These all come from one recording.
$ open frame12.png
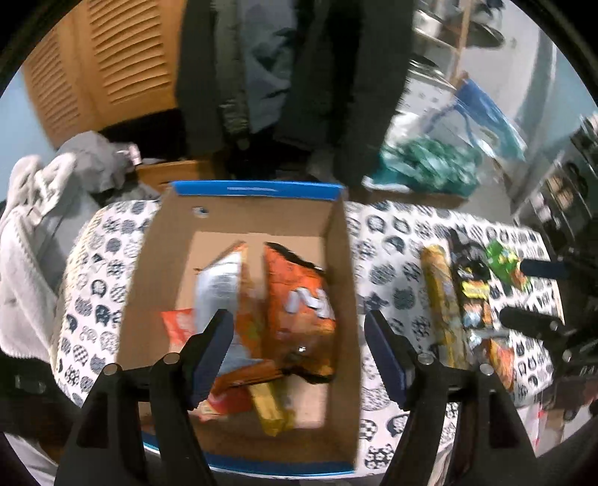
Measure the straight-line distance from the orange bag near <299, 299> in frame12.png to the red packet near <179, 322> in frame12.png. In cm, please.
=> 14.1cm
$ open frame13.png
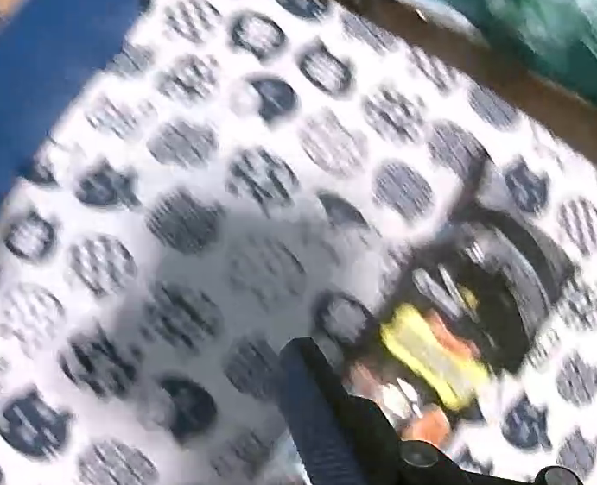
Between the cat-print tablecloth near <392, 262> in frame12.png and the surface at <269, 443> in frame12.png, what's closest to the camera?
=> the surface at <269, 443> in frame12.png
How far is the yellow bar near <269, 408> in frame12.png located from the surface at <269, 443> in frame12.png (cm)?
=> 5.1cm
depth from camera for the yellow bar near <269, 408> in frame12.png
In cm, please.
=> 20.0cm
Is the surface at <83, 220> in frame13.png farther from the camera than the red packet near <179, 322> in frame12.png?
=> yes
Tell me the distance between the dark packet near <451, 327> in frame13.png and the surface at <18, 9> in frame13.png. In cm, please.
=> 26.8cm
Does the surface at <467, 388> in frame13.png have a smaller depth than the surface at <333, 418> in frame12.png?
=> no
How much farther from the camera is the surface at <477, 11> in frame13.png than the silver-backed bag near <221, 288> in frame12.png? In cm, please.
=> 17.9cm
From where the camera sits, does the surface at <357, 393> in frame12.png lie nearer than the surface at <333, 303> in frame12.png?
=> yes
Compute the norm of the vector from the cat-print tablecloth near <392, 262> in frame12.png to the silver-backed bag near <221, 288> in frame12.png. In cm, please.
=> 24.4cm
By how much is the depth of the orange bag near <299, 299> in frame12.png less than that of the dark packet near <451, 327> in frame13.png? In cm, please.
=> 5.1cm
